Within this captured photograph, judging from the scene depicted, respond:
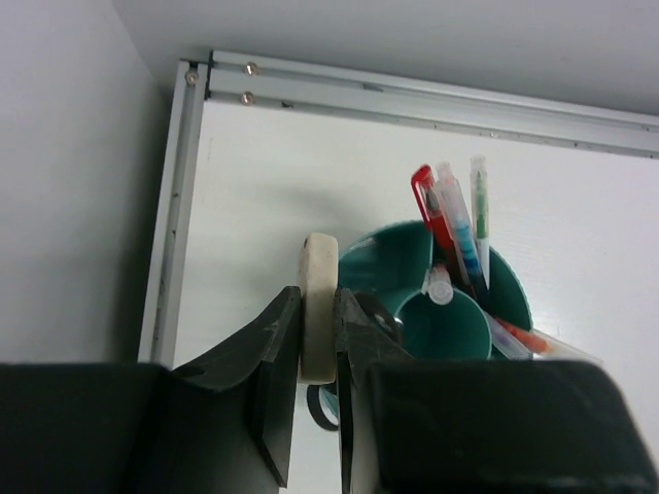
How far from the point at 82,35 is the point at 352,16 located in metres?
0.215

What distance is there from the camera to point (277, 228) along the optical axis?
34.6 centimetres

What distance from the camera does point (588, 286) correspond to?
1.228ft

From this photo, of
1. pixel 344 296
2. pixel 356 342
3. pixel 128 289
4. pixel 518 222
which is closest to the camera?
pixel 356 342

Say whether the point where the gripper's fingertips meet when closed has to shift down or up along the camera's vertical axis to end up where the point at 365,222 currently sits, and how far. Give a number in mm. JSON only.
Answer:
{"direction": "up", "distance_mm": 43}

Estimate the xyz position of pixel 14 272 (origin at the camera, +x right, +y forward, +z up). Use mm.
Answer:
(-203, 254, -13)

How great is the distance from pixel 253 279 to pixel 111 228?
15.6 centimetres

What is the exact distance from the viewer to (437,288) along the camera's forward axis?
22.4 cm

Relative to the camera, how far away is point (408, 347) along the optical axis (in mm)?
319

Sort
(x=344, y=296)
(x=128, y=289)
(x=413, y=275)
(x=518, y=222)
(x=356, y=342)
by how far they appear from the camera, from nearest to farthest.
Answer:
1. (x=356, y=342)
2. (x=344, y=296)
3. (x=413, y=275)
4. (x=518, y=222)
5. (x=128, y=289)

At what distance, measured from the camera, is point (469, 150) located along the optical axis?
377 millimetres

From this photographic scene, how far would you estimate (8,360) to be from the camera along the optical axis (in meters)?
0.255

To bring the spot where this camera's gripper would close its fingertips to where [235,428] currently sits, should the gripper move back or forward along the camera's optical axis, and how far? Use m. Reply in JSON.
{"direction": "back", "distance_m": 0.096}

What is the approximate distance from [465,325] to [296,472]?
0.619 ft

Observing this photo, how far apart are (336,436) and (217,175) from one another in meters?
0.242

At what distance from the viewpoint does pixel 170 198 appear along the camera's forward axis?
373mm

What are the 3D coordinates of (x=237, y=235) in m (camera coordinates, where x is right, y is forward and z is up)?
(-0.080, 0.341, 0.015)

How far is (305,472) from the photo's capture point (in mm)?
326

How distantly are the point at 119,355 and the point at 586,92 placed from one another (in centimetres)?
54.9

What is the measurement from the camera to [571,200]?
0.383 meters

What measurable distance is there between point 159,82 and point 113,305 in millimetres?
250

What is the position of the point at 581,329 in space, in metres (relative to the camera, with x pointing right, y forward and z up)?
(0.230, 0.368, -0.071)

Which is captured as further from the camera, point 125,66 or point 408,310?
point 125,66

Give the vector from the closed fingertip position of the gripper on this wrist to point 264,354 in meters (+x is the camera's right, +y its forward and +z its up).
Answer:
(-0.009, -0.064, -0.005)

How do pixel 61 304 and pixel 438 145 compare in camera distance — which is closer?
pixel 61 304

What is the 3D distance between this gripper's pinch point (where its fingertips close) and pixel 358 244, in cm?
11.7
